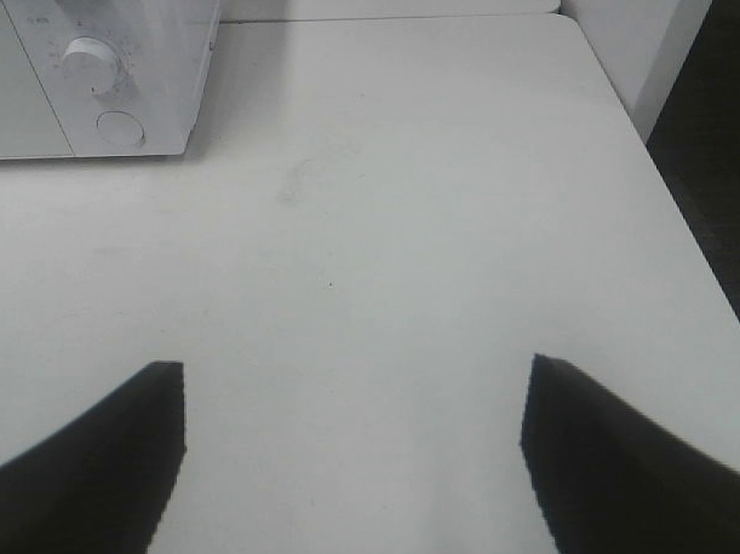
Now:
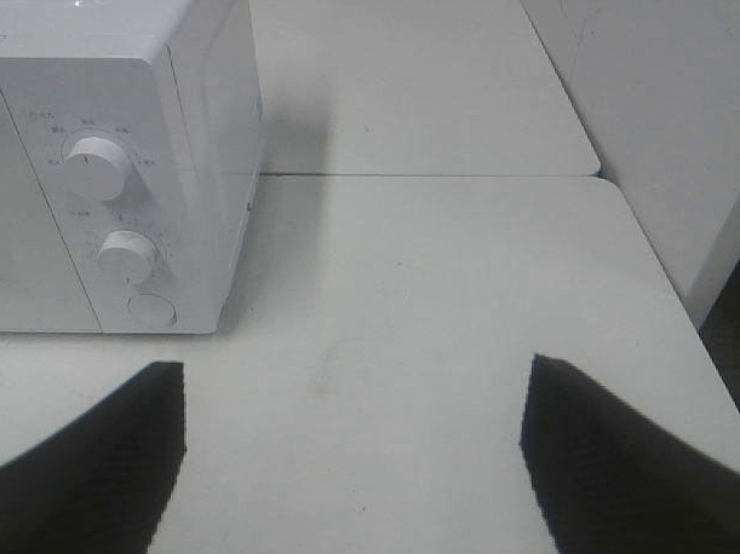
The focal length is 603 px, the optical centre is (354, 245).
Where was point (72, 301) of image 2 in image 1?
[42, 123]
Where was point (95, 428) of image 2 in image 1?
on the gripper
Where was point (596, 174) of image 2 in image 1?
[556, 11]
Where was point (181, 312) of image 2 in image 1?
[149, 131]
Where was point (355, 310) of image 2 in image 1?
[319, 135]
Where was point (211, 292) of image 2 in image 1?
[176, 109]
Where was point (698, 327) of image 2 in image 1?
[646, 141]
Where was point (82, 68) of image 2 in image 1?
out of view
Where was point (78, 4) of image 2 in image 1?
out of view
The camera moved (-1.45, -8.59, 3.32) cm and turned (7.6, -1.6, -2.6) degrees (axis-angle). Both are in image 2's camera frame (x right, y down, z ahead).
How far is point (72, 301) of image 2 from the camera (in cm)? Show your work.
Match in image 1: (42, 123)
Lens distortion: small
Corrected for the turn = (42, 123) rotated by (-7.6, 1.6, 2.6) degrees = (73, 193)
Disparity in y = 193 - 301 = -108 px
Pixels from centre = 193 - 245 = -52 px
Depth = (focal length * move down - pixels from centre * move ahead) / disparity = (603 * (-8.59) - (-52) * 3.32) / (-108) = (-5179.77 - (-172.64)) / (-108) = -5007.13 / (-108) = 46.4 cm
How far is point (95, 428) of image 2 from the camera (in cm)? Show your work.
Match in image 1: it moves with the camera, so can't triangulate
Depth ~ 8.9 cm
